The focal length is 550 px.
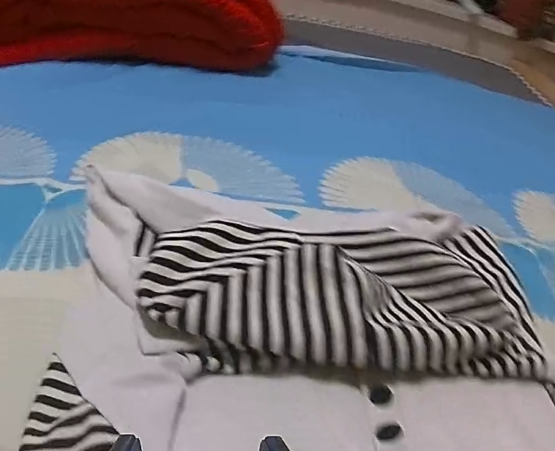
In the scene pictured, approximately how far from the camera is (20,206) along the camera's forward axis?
55.0 cm

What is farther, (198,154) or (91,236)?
(198,154)

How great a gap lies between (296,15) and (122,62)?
2.038ft

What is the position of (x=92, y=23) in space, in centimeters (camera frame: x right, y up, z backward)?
(-31.2, 37.0, -88.6)

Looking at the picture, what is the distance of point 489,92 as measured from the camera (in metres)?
1.246

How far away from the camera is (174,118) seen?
0.788m

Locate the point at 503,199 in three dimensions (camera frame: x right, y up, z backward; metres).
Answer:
(0.342, 0.049, -0.780)

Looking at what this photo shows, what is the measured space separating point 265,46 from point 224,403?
0.748m

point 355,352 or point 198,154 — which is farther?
point 198,154

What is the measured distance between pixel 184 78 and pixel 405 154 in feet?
1.295

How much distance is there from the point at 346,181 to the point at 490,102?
2.134 feet

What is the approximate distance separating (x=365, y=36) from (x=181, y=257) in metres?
1.084

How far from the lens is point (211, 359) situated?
41.4cm

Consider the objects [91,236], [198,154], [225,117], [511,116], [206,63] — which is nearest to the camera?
[91,236]

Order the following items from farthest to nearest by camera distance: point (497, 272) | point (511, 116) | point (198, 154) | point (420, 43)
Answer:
point (420, 43) → point (511, 116) → point (198, 154) → point (497, 272)

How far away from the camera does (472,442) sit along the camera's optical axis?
0.393 metres

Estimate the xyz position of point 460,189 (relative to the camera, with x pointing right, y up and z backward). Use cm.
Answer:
(26.6, 5.8, -76.7)

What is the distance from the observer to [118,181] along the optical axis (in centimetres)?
53.4

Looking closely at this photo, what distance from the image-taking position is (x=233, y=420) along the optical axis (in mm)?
372

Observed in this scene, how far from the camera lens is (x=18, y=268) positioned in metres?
0.472

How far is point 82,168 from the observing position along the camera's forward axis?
63.3 centimetres

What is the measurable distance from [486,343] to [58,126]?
0.606 m
